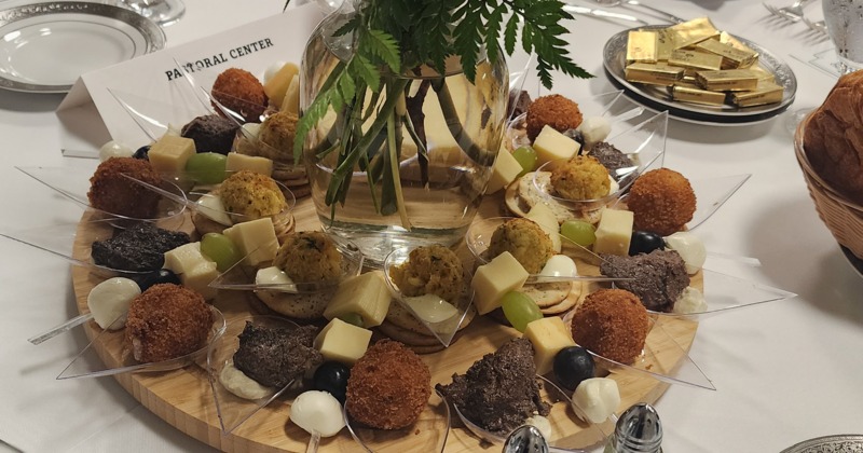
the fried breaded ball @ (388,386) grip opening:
1.7 inches
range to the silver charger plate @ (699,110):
40.5 inches
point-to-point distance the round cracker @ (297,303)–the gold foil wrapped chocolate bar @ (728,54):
18.2 inches
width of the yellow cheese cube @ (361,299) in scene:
1.2 inches
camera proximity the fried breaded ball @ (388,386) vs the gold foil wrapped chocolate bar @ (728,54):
the fried breaded ball
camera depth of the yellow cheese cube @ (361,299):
30.8 inches
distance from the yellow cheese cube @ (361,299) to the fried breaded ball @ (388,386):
3.2 inches
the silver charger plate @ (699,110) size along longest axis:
5.8 inches
